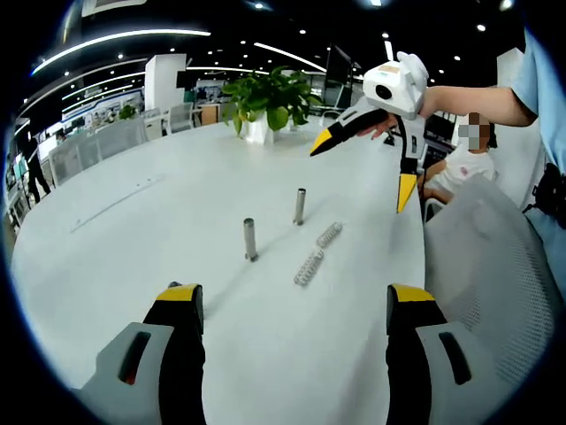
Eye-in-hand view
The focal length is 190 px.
Input: Depth estimate for point (416, 101), please. No need to be exact. Tell me briefly.
Output: Looks like 0.16 metres.
Input: Looking at this photo, what's the depth of point (233, 277)? No need to be exact. Tell me briefly.
Output: About 0.20 metres.
Input: I wonder if point (329, 274) is further away from the camera than point (255, 88).
Output: Nope
Input: Between point (233, 277) and point (280, 315), how far is it? No need to be exact. Tell me briefly.
Output: I get 0.07 metres.
Input: Tell me the distance between the camera and point (165, 113). No need to be exact. Tell me briefly.
Output: Approximately 2.45 metres.
